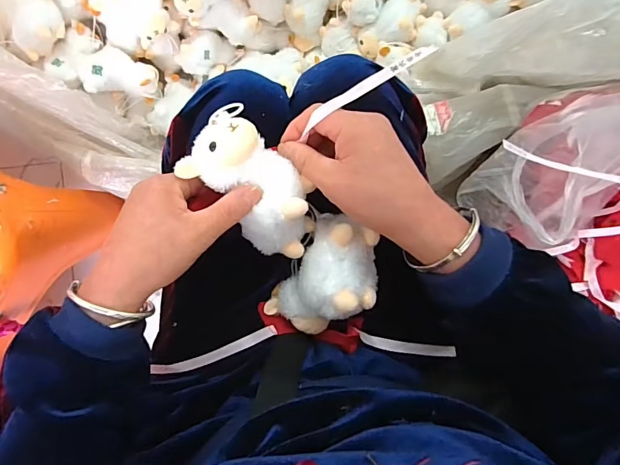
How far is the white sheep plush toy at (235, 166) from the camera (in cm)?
34.1
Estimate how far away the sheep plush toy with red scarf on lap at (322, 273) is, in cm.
37.4
